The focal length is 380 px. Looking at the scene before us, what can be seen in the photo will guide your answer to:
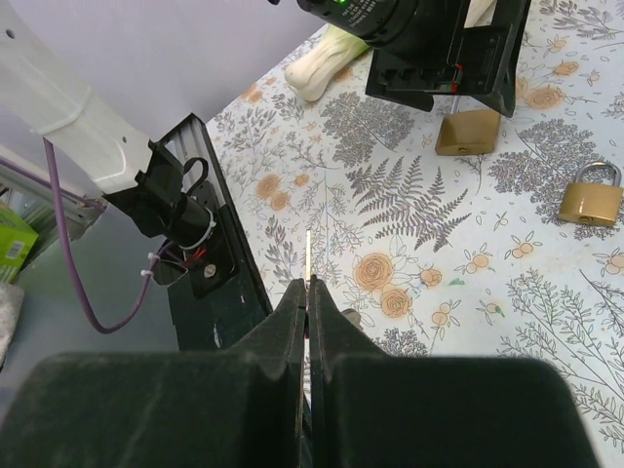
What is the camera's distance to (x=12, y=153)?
654 millimetres

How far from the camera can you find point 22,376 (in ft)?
2.000

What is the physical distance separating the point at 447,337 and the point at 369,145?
0.248 metres

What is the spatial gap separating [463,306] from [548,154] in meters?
0.161

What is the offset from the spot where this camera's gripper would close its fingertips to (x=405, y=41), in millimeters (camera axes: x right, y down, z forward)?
(71, -166, 134)

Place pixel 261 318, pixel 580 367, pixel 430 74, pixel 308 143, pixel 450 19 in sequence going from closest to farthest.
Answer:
pixel 580 367
pixel 450 19
pixel 430 74
pixel 261 318
pixel 308 143

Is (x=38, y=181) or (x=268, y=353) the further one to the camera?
(x=38, y=181)

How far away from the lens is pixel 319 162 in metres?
0.492

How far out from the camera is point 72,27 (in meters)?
0.576

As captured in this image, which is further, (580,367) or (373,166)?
(373,166)

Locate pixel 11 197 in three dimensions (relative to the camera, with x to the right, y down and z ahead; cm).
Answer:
(-78.9, -10.7, 99.2)

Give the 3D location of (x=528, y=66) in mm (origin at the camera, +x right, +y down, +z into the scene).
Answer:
(228, -180, 398)

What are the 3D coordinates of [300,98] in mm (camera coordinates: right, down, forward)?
(-18, -213, 583)

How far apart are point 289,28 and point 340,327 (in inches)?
28.04

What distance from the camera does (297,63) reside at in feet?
1.731

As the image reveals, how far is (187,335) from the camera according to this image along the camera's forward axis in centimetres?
46.3

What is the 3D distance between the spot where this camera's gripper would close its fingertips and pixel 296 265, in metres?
0.279

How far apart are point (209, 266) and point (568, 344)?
388mm

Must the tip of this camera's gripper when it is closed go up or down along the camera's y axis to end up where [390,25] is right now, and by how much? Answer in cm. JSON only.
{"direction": "up", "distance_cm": 16.8}

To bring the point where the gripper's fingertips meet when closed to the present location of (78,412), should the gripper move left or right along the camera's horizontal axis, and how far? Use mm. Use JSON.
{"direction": "left", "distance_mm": 18}

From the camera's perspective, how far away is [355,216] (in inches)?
16.50

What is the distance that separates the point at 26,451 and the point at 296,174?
19.05 inches

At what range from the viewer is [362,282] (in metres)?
0.376

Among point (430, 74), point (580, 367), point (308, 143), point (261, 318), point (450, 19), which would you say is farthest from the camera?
point (308, 143)

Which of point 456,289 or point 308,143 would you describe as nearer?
point 456,289

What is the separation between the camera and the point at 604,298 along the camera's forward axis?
0.885ft

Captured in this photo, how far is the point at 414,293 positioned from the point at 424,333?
0.038 metres
